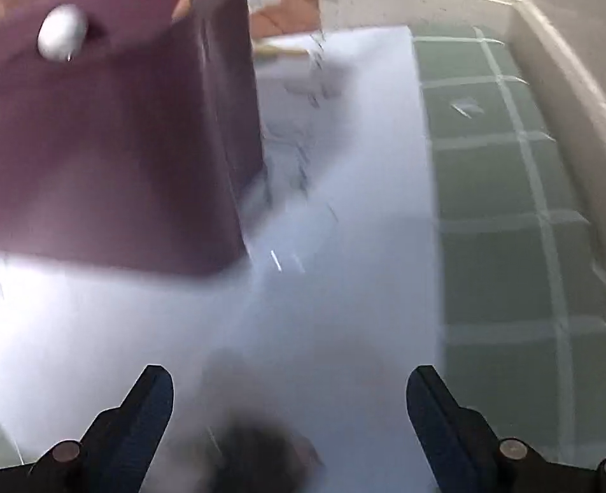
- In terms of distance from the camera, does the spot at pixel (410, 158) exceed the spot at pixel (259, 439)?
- yes
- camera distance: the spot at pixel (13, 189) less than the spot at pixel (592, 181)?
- yes
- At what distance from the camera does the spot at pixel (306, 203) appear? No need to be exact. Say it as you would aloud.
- eighteen centimetres
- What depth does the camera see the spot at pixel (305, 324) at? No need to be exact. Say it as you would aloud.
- fifteen centimetres
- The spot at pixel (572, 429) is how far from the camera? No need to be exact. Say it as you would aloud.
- ten centimetres
